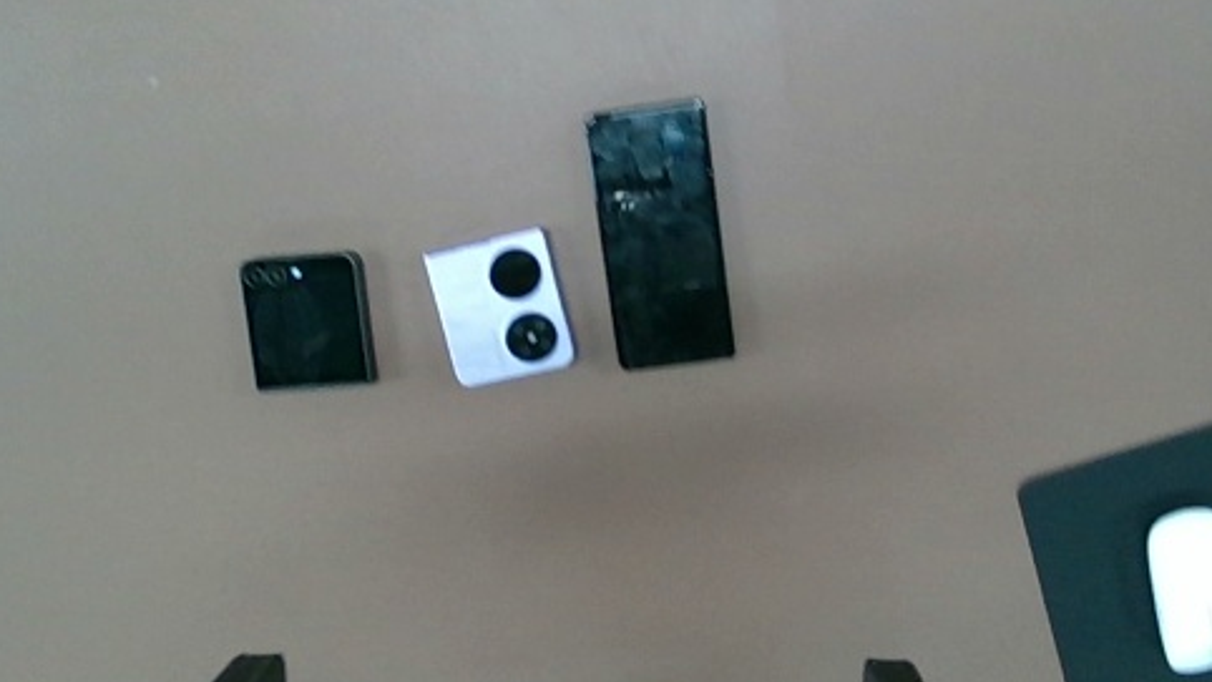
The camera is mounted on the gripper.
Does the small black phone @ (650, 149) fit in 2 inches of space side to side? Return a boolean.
false
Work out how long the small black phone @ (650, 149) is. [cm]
Somewhere around 15.4 centimeters.
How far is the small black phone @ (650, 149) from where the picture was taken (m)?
That's 0.576 meters.
